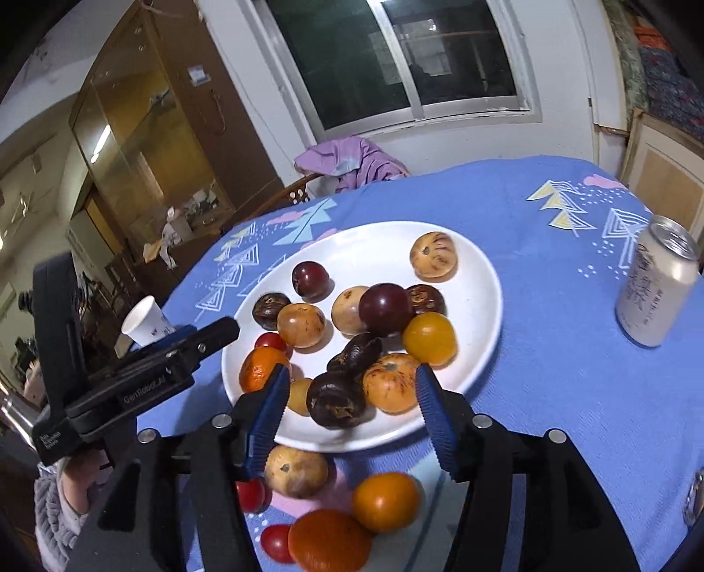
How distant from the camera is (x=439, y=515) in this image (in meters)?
0.119

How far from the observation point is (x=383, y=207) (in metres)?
0.411

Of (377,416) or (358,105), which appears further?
(358,105)

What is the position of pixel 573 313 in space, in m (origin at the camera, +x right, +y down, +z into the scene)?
(0.189, 0.011, 0.177)

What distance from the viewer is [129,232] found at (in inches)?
57.20

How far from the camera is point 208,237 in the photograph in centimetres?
104.5

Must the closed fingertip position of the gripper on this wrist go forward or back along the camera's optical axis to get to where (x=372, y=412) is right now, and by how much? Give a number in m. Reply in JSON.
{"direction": "forward", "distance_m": 0.048}

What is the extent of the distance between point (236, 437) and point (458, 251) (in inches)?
9.31

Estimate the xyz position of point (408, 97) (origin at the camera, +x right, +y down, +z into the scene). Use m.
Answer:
(0.262, -0.972, 1.011)

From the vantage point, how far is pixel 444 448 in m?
0.074

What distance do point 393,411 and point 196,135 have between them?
1.228 meters

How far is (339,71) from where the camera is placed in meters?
1.013

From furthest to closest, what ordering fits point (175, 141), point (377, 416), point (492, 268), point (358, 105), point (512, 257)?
point (358, 105)
point (175, 141)
point (512, 257)
point (492, 268)
point (377, 416)

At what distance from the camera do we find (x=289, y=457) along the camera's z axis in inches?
5.90

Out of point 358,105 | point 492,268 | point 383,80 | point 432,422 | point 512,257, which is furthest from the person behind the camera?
point 358,105

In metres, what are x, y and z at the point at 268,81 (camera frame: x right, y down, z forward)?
(-0.426, -1.095, 0.975)

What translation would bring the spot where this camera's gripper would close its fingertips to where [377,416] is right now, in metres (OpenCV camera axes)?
(0.015, 0.044, 0.045)

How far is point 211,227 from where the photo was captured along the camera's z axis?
1065 mm

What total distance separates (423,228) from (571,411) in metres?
0.227

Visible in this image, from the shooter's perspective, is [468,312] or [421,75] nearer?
[468,312]

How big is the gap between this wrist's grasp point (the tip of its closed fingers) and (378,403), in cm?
4.4

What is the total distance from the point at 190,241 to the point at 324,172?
69.8cm

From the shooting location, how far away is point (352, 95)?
1106mm

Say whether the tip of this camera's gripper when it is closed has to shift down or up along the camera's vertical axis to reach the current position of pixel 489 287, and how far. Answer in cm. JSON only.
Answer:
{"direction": "up", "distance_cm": 4.7}

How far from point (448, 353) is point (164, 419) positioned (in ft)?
1.070

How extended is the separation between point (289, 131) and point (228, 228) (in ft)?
2.013

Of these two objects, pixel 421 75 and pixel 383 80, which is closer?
pixel 421 75
